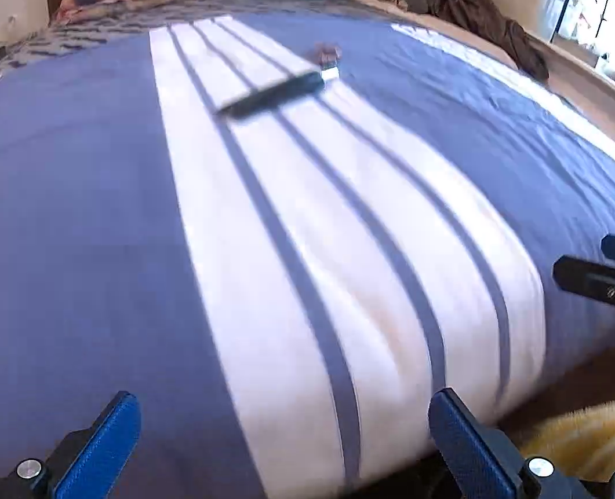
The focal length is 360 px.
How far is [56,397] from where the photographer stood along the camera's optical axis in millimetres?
120

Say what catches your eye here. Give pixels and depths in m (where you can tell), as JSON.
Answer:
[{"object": "fluffy yellow rug", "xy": [604, 441]}, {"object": "small crumpled wrapper", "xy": [324, 51], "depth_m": 0.449}]

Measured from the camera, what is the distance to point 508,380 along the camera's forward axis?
188mm

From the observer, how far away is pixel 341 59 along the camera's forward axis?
0.47 m

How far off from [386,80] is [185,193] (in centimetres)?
32.0

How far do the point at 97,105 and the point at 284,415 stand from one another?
1.244 feet

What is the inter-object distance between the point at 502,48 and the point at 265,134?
1.27 meters

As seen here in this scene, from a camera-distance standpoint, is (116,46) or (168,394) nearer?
(168,394)

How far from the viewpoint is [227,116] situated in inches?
11.93

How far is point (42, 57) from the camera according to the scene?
63.3 cm

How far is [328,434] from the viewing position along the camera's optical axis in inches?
5.84

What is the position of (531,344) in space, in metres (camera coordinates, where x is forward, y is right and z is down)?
(0.193, 0.147, 0.057)

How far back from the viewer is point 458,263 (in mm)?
192

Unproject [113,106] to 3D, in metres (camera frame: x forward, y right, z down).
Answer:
(0.326, -0.205, -0.162)

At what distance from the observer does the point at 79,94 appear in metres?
0.37

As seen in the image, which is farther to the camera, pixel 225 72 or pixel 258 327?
pixel 225 72

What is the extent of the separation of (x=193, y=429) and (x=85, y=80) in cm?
52.0

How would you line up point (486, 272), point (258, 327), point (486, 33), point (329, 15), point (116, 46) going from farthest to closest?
point (486, 33), point (329, 15), point (116, 46), point (486, 272), point (258, 327)
